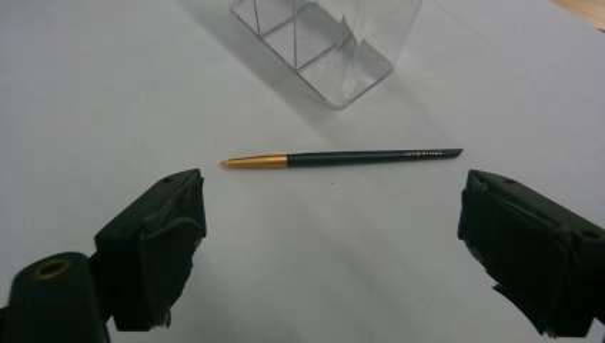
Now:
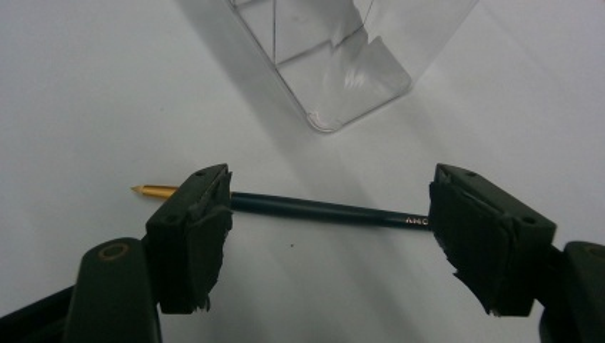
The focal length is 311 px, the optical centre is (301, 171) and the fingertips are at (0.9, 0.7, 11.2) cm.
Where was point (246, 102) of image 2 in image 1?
[280, 98]
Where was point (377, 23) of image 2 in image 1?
[361, 30]
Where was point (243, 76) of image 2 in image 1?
[274, 81]
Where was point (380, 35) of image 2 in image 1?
[364, 37]
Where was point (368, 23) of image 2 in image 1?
[356, 31]
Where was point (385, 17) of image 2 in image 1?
[366, 25]
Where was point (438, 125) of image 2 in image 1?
[417, 92]
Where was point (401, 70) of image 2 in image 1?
[383, 58]
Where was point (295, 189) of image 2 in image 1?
[328, 147]
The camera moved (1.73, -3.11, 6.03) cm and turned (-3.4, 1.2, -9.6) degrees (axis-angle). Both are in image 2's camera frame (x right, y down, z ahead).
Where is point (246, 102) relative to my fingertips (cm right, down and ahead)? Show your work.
Same point in image 1: (280, 98)
Lens distortion: small
Corrected for the turn = (280, 98) rotated by (3.4, -1.2, 9.6) degrees = (287, 75)
Parallax in x = 287 - 246 = 41 px
Pixels from centre = 287 - 301 = -14 px
Depth = (focal length * move right - pixels from centre * move ahead) / parallax = (311 * 1.73 - (-14) * 6.03) / 41 = (538.03 - (-84.42)) / 41 = 622.45 / 41 = 15.2 cm
Right of the camera = (x - centre x) * depth / focal length = (246 - 301) * 15.2 / 311 = -2.7 cm
Down from the camera = (y - centre y) * depth / focal length = (102 - 171) * 15.2 / 311 = -3.4 cm
Offset = (right, down, depth) - fingertips = (-2.7, -3.4, 15.2) - (0.9, 0.7, 11.2) = (-3.6, -4.1, 4.0) cm
Is that point where the fingertips would close? no
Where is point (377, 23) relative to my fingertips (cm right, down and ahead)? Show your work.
Same point in image 1: (361, 30)
Lens distortion: small
Corrected for the turn = (361, 30) rotated by (3.4, -1.2, 9.6) degrees = (381, 20)
Parallax in x = 381 - 377 = 4 px, too small to triangulate
Depth: about 15.6 cm
Right of the camera = (x - centre x) * depth / focal length = (377 - 301) * 15.6 / 311 = 3.8 cm
Down from the camera = (y - centre y) * depth / focal length = (23 - 171) * 15.6 / 311 = -7.4 cm
Offset = (right, down, depth) - fingertips = (3.8, -7.4, 15.6) - (0.9, 0.7, 11.2) = (2.9, -8.1, 4.4) cm
Is that point where the fingertips would close? no
